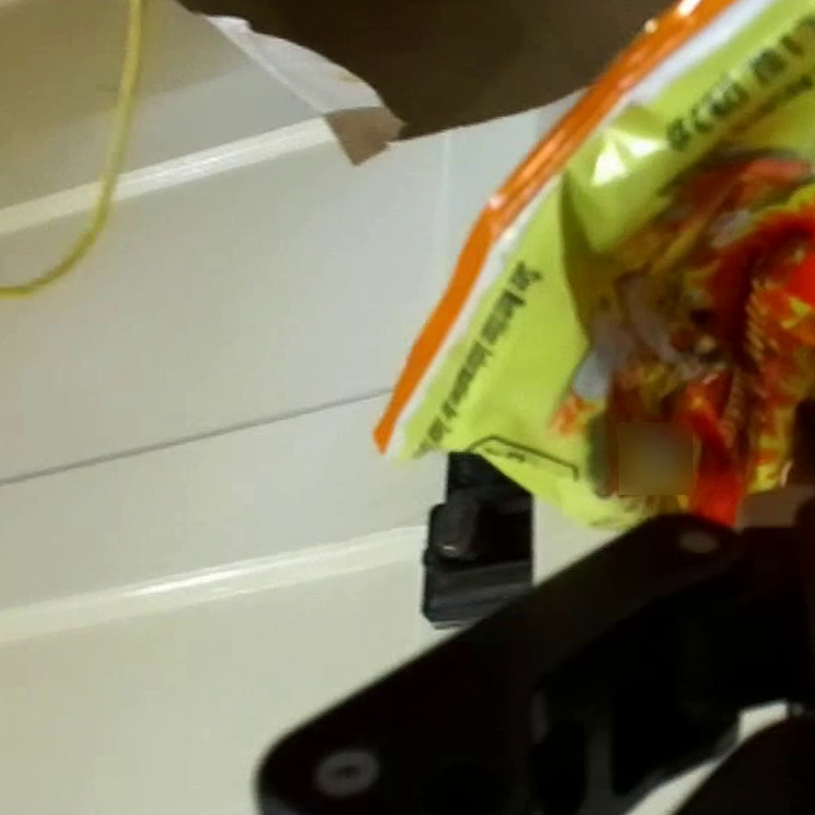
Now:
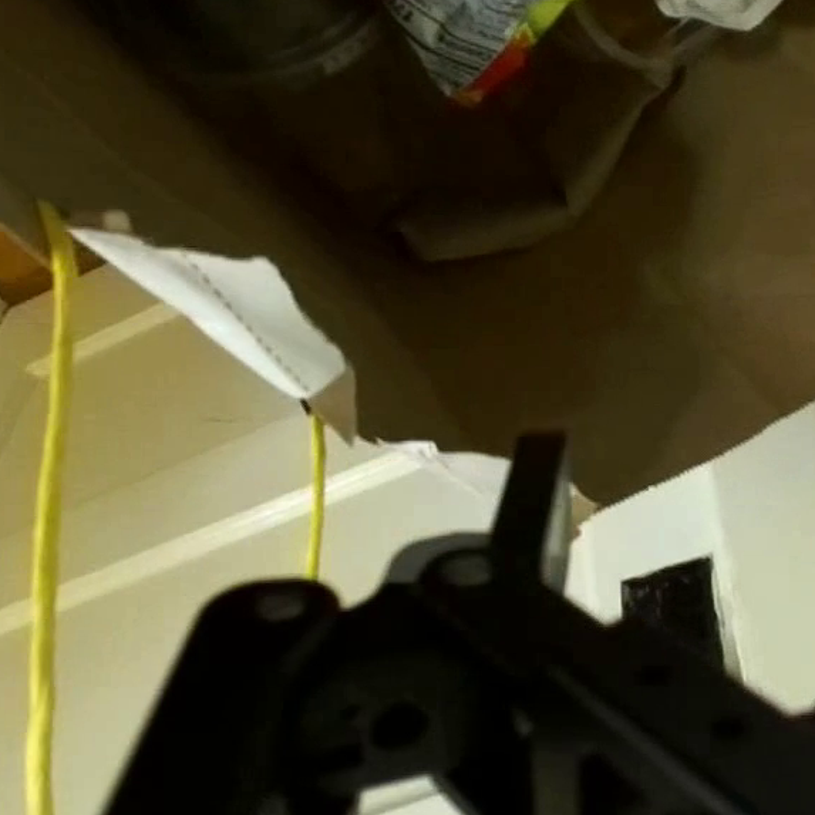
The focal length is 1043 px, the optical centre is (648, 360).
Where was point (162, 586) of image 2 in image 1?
[42, 235]
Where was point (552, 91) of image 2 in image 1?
out of view
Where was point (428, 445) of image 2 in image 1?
[242, 23]
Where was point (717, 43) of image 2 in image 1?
out of view
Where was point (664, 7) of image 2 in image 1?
out of view
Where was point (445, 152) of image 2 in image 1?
out of view
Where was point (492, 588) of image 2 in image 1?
on the gripper
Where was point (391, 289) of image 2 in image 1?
out of view
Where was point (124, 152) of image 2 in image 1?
out of view
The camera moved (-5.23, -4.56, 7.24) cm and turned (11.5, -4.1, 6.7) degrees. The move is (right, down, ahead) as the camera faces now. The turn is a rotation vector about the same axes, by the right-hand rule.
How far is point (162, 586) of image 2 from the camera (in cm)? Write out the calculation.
Same point in image 1: (42, 235)
Lens distortion: small
Without the rotation = (42, 235) rotated by (-11.5, 4.1, -6.7) degrees = (139, 510)
Parallax in y = 510 - 586 = -76 px
Pixels from centre = 510 - 360 = 150 px
Depth = (focal length * move down - pixels from centre * move ahead) / parallax = (1043 * (-4.56) - 150 * 7.24) / (-76) = (-4756.08 - 1086) / (-76) = -5842.08 / (-76) = 76.9 cm
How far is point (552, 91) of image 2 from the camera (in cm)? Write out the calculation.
Same point in image 1: out of view, so can't triangulate
Depth ≈ 44.4 cm
